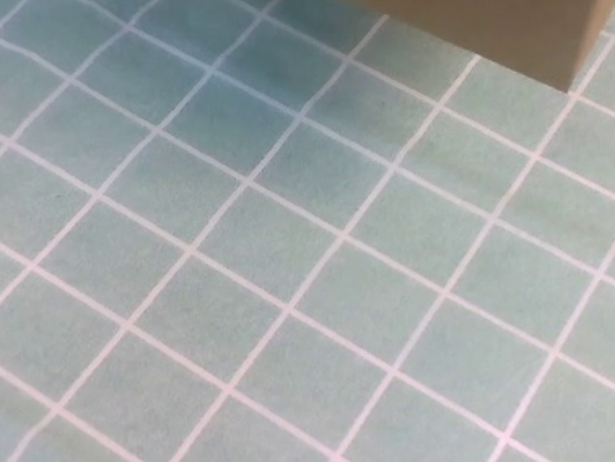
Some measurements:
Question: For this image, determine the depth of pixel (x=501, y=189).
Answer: The range from the camera to pixel (x=501, y=189) is 16.3 inches.

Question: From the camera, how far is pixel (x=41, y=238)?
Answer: The camera depth at pixel (x=41, y=238) is 16.0 inches.

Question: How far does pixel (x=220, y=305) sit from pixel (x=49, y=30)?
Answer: Pixel (x=220, y=305) lies at a distance from pixel (x=49, y=30) of about 6.6 inches.

